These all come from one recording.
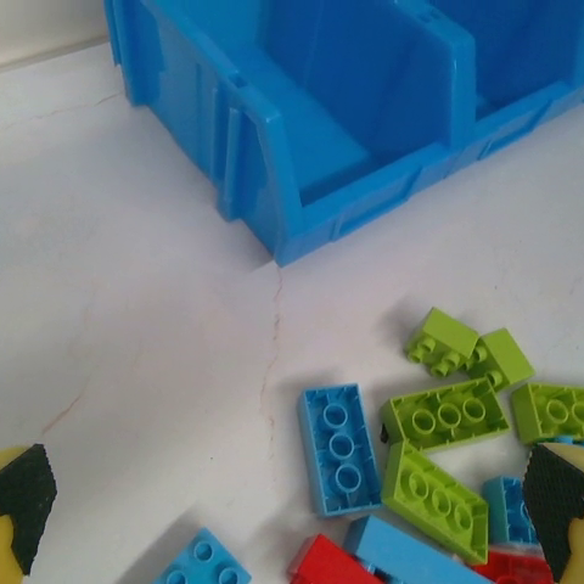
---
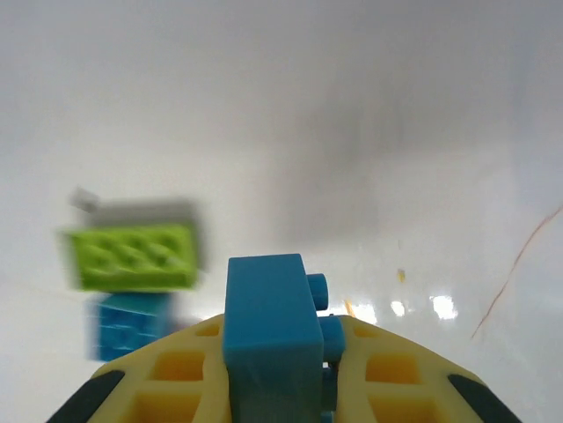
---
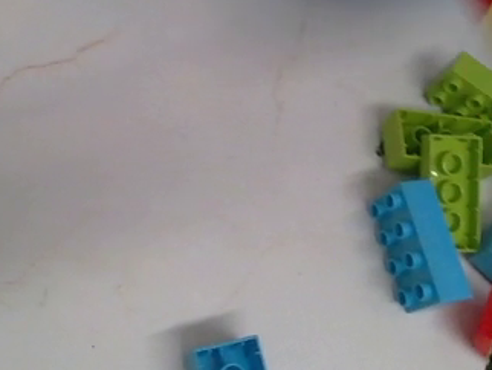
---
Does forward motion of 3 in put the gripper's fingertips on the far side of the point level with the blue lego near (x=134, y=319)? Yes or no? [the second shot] Yes
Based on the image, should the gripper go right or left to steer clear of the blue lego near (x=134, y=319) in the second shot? Right
